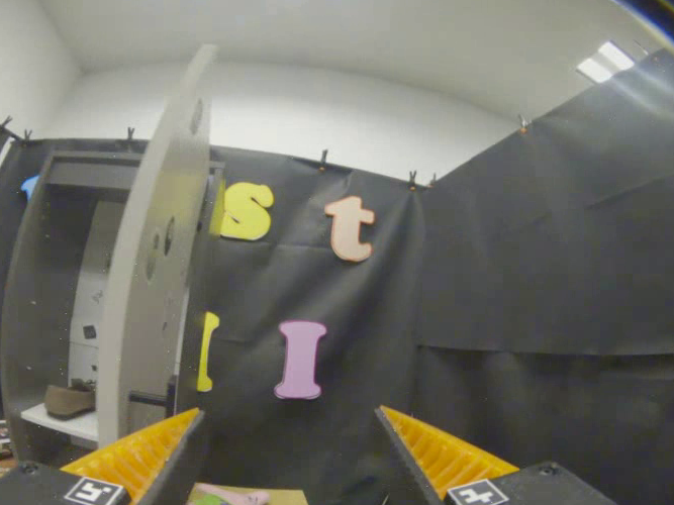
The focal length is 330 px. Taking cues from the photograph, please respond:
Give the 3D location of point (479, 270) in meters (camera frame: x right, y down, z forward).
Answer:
(0.418, 0.048, 0.885)

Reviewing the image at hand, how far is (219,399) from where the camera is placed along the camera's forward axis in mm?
907

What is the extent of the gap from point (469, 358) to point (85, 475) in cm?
97.0

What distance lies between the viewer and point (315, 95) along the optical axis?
1.420 meters

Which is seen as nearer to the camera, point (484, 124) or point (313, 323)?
point (313, 323)

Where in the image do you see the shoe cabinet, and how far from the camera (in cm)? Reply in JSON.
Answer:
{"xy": [34, 322], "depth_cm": 45.7}

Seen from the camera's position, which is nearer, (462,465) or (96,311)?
(462,465)

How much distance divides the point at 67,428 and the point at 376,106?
1.808 meters

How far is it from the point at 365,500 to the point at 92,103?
2.468m

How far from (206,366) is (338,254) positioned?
0.618m

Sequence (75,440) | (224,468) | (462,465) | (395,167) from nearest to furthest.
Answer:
(462,465) → (75,440) → (224,468) → (395,167)

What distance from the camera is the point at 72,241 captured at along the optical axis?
62.0 cm

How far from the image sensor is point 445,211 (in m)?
1.091

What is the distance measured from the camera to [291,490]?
830 millimetres

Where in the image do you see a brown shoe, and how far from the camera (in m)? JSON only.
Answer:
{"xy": [70, 400], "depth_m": 0.436}

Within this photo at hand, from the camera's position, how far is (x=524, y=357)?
0.678m

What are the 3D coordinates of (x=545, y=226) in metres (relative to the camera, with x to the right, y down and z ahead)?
(0.521, -0.088, 0.681)

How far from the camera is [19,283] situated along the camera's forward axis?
40.3 centimetres

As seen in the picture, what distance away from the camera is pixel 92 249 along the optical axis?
0.708 m
